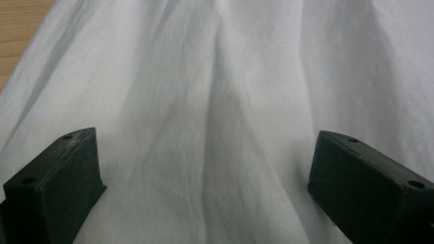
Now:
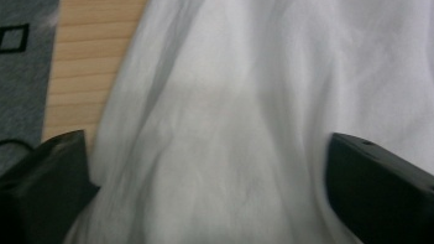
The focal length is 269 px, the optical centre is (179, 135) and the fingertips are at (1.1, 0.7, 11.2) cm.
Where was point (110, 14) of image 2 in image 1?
[10, 33]
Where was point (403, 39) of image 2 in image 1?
[273, 44]
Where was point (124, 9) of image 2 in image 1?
[25, 28]
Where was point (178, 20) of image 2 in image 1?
[65, 35]
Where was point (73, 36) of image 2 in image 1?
out of view
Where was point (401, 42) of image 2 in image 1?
[271, 47]
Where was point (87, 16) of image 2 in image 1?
out of view
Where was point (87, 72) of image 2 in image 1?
out of view
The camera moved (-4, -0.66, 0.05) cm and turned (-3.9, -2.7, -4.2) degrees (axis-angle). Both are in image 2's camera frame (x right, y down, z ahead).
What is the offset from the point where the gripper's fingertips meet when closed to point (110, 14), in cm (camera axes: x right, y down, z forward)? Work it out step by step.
In image 1: (10, 33)
Lens distortion: small
Without the rotation = (10, 33) rotated by (3.9, 2.7, 4.2) degrees = (31, 3)
Parallax in x = 31 - 110 = -79 px
Pixels from centre = 31 - 179 = -148 px
Depth = (focal length * move right - pixels from centre * move ahead) / parallax = (269 * (-4) - (-148) * 0.05) / (-79) = (-1076 - (-7.4)) / (-79) = -1068.6 / (-79) = 13.5 cm
Right of the camera = (x - centre x) * depth / focal length = (110 - 179) * 13.5 / 269 = -3.5 cm
Down from the camera = (y - centre y) * depth / focal length = (14 - 135) * 13.5 / 269 = -6.1 cm
From the fingertips = (right, down, depth) - fingertips = (-3.5, -6.1, 13.5) - (1.1, 0.7, 11.2) = (-4.6, -6.8, 2.3) cm
Is that point where the fingertips would close? no
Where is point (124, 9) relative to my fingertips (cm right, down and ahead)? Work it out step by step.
In image 1: (25, 28)
Lens distortion: small
Without the rotation = (25, 28) rotated by (3.9, 2.7, 4.2) degrees = (46, -2)
Parallax in x = 46 - 124 = -78 px
Pixels from centre = 46 - 179 = -133 px
Depth = (focal length * move right - pixels from centre * move ahead) / parallax = (269 * (-4) - (-133) * 0.05) / (-78) = (-1076 - (-6.65)) / (-78) = -1069.35 / (-78) = 13.7 cm
Right of the camera = (x - centre x) * depth / focal length = (124 - 179) * 13.7 / 269 = -2.8 cm
Down from the camera = (y - centre y) * depth / focal length = (9 - 135) * 13.7 / 269 = -6.4 cm
From the fingertips = (right, down, depth) - fingertips = (-2.8, -6.4, 13.7) - (1.1, 0.7, 11.2) = (-3.9, -7.1, 2.5) cm
Is that point where the fingertips would close? no
